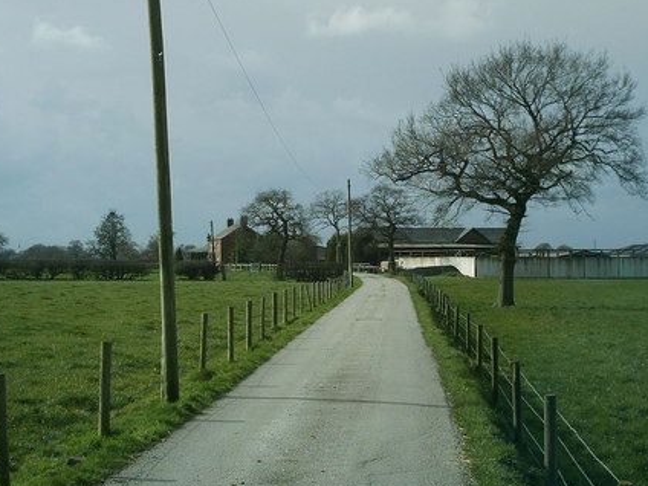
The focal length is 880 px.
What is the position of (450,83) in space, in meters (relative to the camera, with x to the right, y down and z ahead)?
(5.36, -6.79, 37.29)

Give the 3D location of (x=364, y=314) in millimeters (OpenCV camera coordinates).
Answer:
(1545, 2701, 33528)

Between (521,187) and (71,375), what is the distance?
24.5m

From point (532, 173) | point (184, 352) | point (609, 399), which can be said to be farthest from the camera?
point (532, 173)

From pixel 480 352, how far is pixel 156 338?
1049cm

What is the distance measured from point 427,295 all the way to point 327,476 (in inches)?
1387

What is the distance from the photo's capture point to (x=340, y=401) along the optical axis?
13.0 meters

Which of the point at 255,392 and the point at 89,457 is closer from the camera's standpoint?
the point at 89,457

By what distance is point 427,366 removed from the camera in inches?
676

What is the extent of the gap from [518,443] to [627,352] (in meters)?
11.5

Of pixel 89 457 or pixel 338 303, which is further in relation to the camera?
pixel 338 303

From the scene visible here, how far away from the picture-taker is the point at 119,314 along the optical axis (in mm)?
32371

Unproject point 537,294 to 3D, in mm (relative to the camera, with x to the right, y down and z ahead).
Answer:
(12057, 2893, 49591)

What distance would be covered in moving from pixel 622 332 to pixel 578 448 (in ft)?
51.4

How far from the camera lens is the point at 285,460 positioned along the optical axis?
915 centimetres

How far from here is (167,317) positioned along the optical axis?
13204 millimetres

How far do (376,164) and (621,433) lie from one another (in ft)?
88.0

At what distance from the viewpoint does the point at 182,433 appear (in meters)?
10.8

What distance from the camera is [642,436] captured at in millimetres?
11960

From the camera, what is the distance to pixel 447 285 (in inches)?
2442

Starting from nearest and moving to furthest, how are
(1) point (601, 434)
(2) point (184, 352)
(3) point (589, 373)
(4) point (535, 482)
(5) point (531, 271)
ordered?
(4) point (535, 482)
(1) point (601, 434)
(3) point (589, 373)
(2) point (184, 352)
(5) point (531, 271)

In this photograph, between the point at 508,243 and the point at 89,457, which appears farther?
the point at 508,243

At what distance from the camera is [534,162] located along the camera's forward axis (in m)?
36.0
